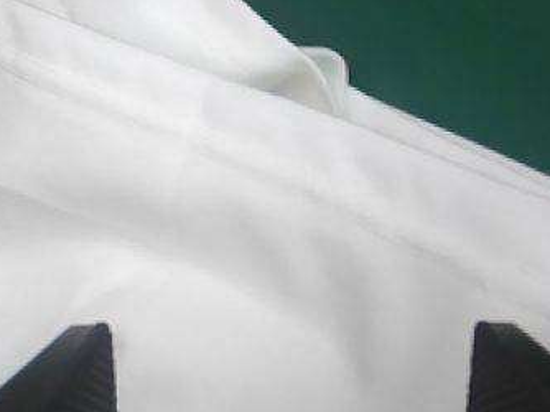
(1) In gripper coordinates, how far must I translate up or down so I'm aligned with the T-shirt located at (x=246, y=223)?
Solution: Down: 33 mm
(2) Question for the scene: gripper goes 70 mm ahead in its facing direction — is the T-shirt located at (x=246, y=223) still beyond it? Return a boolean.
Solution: True
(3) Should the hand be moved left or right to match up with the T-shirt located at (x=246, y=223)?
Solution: left
